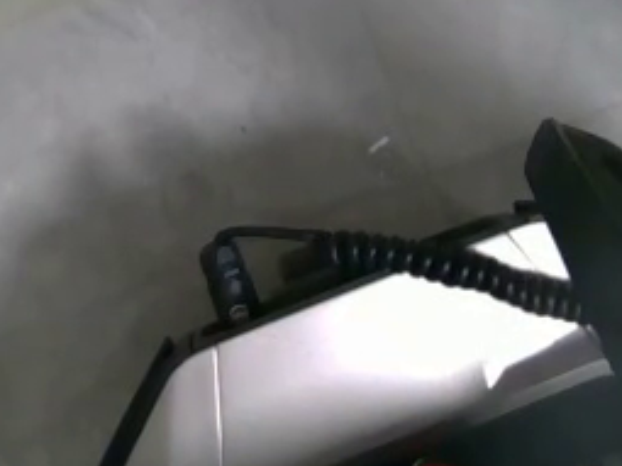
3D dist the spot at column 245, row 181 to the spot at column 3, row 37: 25.4 cm
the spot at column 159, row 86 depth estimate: 69.3 cm
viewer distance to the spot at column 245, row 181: 71.5 cm
